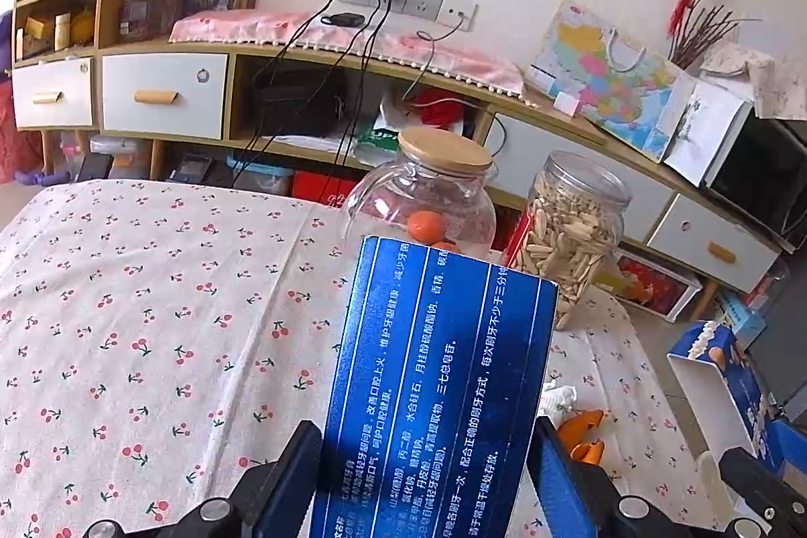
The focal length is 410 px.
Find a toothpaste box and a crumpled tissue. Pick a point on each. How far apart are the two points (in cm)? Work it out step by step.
Toothpaste box: at (433, 419), depth: about 10.3 cm
Crumpled tissue: at (557, 400), depth: about 29.1 cm
Difference in the image plane: about 10.1 cm
Depth difference = 29.1 - 10.3 = 18.8 cm
Straight-line distance = sqrt(difference in the image plane^2 + depth difference^2) = sqrt(10.1^2 + 18.8^2) = 21.3 cm
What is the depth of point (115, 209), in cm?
34.0
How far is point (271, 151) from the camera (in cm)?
80.3
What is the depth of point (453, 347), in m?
0.105
